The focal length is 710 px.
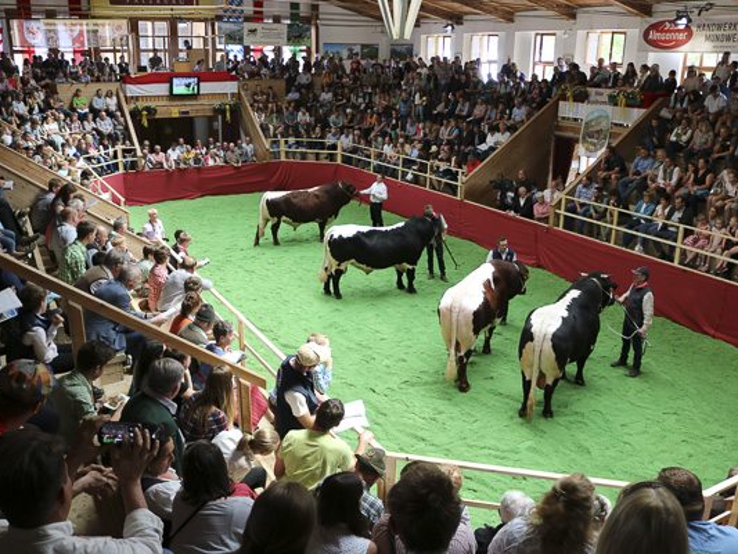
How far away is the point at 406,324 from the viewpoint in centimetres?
1179

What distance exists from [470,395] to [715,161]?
7993 millimetres

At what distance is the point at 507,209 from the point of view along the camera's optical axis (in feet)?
53.9

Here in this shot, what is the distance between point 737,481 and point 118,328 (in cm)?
553

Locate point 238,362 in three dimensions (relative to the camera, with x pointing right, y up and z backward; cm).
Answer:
(-114, -75, -619)

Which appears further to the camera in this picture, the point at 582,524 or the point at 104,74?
the point at 104,74

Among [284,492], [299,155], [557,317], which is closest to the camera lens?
[284,492]

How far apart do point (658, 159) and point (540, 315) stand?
25.2 feet

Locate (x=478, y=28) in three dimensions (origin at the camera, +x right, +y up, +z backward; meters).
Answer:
(4.14, 9.42, -26.75)

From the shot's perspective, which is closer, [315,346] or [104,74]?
[315,346]

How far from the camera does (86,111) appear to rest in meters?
21.4

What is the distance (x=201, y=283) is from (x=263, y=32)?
20.7 meters

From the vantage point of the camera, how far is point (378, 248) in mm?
12804

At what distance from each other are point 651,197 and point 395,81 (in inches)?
549

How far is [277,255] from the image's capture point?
616 inches

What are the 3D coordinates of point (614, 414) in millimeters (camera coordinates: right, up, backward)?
(3073, -1728, -8844)

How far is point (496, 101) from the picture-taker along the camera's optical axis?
66.9ft

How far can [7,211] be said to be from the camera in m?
9.20

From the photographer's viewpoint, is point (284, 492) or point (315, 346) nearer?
point (284, 492)

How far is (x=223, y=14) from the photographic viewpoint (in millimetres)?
26793

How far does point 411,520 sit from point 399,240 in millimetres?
10154

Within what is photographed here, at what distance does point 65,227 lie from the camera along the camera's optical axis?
8581 mm

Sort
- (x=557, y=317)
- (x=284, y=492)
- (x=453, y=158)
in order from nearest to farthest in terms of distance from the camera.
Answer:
1. (x=284, y=492)
2. (x=557, y=317)
3. (x=453, y=158)
